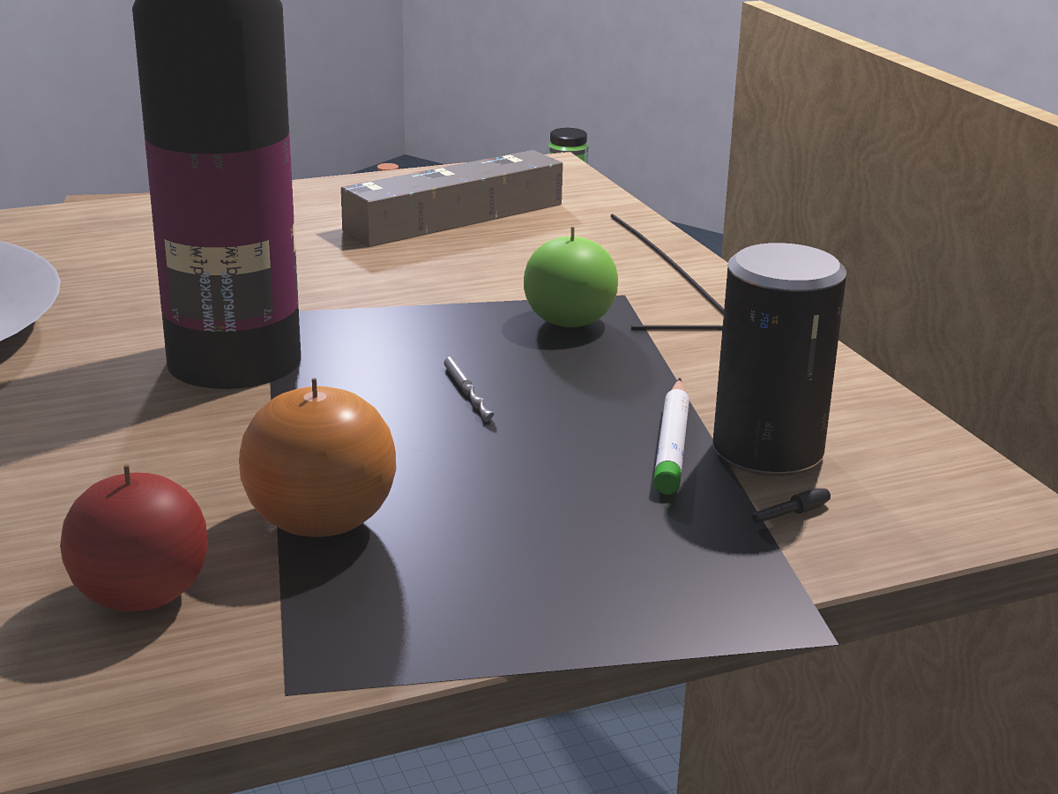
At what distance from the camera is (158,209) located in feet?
2.980

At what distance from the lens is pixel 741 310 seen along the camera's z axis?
0.821 meters

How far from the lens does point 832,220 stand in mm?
1350

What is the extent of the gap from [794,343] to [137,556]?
36.8 centimetres

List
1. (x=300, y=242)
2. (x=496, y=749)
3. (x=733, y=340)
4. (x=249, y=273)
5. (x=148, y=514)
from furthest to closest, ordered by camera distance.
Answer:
(x=496, y=749)
(x=300, y=242)
(x=249, y=273)
(x=733, y=340)
(x=148, y=514)

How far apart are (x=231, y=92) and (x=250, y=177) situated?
5.4 centimetres

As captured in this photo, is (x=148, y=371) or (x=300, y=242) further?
(x=300, y=242)

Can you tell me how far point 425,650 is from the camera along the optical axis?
699mm

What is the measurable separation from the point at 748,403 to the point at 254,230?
0.319 metres

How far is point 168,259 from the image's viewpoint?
91.8cm

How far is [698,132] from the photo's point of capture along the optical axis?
3786 mm

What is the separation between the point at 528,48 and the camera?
4011 millimetres

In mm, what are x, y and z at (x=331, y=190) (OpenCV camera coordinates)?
(-175, -183, 1306)

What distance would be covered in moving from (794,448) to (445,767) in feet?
4.068

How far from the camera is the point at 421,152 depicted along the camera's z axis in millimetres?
4373

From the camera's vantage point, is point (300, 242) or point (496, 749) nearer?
point (300, 242)

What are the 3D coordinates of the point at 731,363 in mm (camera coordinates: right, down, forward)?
(115, -19, 840)
